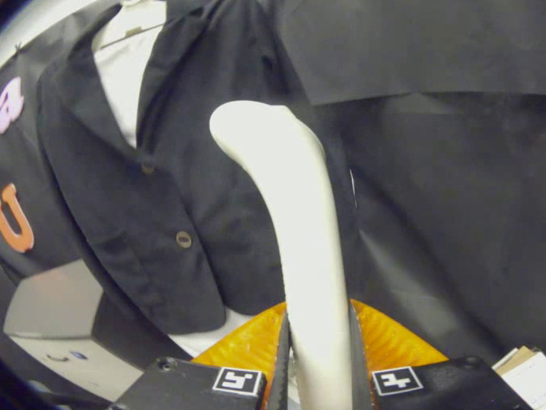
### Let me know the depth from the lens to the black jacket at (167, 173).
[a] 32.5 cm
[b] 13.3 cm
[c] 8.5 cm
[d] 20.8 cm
a

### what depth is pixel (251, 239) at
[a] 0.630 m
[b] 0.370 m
b

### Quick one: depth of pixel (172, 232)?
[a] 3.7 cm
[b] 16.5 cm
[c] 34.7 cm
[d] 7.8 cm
c

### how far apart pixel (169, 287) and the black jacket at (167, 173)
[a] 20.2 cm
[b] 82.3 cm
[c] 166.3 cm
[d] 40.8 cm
a

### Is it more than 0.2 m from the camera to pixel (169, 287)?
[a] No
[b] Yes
b

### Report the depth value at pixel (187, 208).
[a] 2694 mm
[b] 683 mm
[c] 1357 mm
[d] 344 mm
d

